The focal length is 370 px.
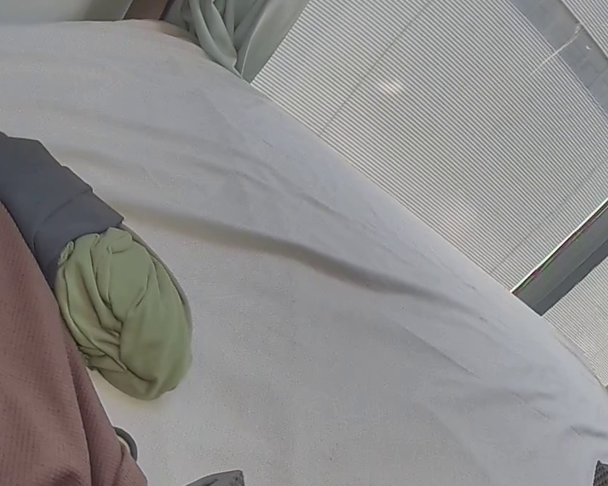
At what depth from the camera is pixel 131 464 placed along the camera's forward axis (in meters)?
0.194

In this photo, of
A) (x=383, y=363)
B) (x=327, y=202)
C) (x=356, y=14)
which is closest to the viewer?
(x=383, y=363)

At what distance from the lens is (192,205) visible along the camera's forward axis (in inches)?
17.67

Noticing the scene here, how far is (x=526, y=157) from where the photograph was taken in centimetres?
114.5

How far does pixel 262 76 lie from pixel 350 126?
32.3 centimetres

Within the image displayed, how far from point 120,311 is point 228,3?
3.180 feet

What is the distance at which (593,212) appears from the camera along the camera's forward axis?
3.832ft

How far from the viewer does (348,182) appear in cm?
93.4

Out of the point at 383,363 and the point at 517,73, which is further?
the point at 517,73

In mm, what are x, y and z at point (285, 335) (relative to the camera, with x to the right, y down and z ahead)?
(-21, 92, 376)

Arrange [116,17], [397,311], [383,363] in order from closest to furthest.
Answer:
[383,363], [397,311], [116,17]

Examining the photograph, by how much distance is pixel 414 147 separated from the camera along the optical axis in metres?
1.202

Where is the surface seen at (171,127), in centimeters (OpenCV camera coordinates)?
(-20.5, -17.4, 57.0)

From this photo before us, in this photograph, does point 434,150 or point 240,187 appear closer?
point 240,187

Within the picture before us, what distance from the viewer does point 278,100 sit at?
120.5 centimetres

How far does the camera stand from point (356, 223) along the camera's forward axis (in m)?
0.747

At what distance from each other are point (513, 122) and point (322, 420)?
1.193 metres

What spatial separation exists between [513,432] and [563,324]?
43.54 inches

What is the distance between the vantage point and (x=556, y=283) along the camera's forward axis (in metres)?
1.192

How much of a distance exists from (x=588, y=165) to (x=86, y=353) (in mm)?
1507

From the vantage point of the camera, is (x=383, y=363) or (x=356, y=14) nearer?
(x=383, y=363)

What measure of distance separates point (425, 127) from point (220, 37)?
67.8 cm

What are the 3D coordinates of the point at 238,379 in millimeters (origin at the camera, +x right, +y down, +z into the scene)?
(-58, 111, 305)
